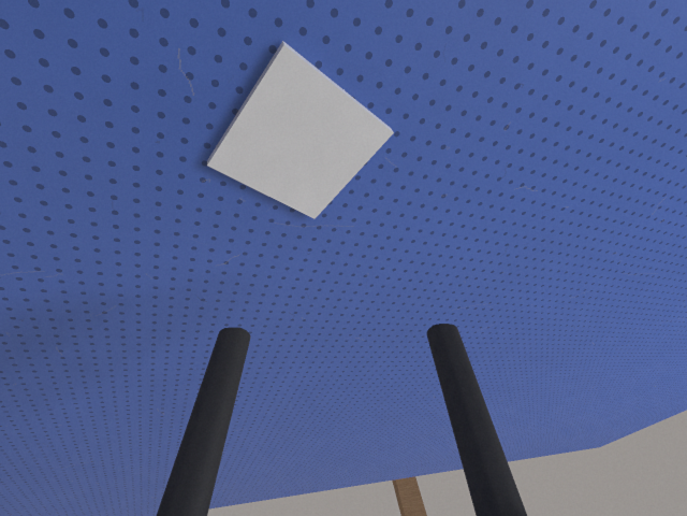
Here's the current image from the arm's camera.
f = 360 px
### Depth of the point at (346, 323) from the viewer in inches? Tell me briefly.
The point at (346, 323) is at a depth of 10 inches.

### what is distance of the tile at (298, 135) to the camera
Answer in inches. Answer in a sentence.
The distance between the lens and the tile at (298, 135) is 6 inches.

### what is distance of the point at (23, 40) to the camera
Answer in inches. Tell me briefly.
The depth of the point at (23, 40) is 4 inches.

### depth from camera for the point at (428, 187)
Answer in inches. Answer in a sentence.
The photo places the point at (428, 187) at a depth of 7 inches.

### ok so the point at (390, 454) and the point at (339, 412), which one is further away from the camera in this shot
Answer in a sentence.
Of the point at (390, 454) and the point at (339, 412), the more distant from the viewpoint is the point at (390, 454).

